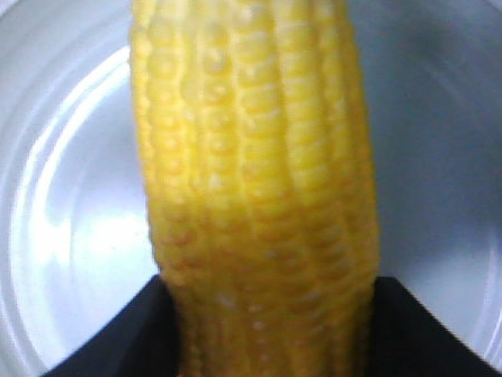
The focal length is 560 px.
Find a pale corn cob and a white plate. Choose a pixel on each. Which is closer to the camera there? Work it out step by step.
Pale corn cob: at (250, 111), depth ≈ 8.8 cm
White plate: at (500, 204), depth ≈ 16.3 cm
Compare the depths: 8.8 < 16.3
Closer to the camera: pale corn cob
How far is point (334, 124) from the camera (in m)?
0.09
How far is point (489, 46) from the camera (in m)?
0.14
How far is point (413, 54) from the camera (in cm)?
15.4
